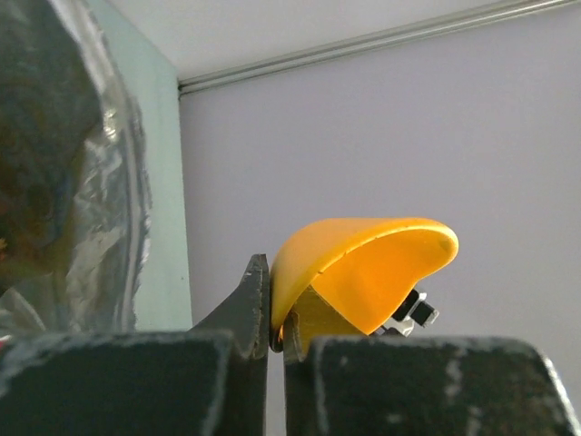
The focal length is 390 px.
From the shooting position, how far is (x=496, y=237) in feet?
2.619

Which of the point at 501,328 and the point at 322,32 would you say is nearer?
the point at 501,328

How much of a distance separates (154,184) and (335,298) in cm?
71.1

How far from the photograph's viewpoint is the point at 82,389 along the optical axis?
3.1 centimetres

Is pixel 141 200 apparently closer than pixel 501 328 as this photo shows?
Yes

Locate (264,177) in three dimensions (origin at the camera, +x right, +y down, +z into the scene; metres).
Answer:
(-0.062, -0.097, 0.933)

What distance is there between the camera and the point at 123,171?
0.686ft

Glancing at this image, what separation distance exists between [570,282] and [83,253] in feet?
2.807

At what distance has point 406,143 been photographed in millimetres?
870

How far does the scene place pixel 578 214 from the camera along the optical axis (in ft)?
2.527

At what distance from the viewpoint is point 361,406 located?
3.1 cm

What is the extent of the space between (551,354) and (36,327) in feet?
2.795

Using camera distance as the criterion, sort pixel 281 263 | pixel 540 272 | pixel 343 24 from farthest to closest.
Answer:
pixel 343 24 > pixel 540 272 > pixel 281 263

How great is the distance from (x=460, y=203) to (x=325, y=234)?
79.6 cm

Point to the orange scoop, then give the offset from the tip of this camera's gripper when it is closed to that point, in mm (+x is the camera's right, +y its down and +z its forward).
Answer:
[367,272], offset (33, 1, -2)

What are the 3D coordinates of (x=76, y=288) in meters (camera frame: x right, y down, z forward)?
(-0.119, 0.039, 0.214)

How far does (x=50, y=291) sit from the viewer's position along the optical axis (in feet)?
0.785

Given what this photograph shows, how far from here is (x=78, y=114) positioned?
0.210 m
